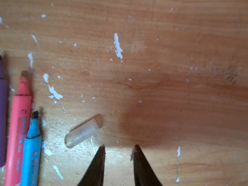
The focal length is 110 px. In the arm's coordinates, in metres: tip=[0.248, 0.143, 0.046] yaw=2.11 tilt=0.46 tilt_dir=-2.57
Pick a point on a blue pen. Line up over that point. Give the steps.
Blue pen: at (31, 146)
Where the gripper would land: (118, 135)
Gap right in the picture ≈ -0.093 m
Gap up in the picture ≈ -0.005 m
Picture right, in the arm's axes = (cos(yaw), sin(yaw)) = (cos(2.11), sin(2.11)) = (-0.513, 0.858)
Picture up, in the arm's axes = (-sin(yaw), cos(yaw)) = (-0.858, -0.513)
Move = gap right * picture right + gap up * picture up = -0.093 * (-0.513, 0.858) + (-0.005) * (-0.858, -0.513) = (0.052, -0.077) m
New position = tip + move = (0.248, 0.143) + (0.052, -0.077) = (0.300, 0.066) m
Distance to move = sqrt(0.052^2 + (-0.077)^2) = 0.093 m
Already lined up (within 0.02 m)? 0.093 >= 0.02, so no
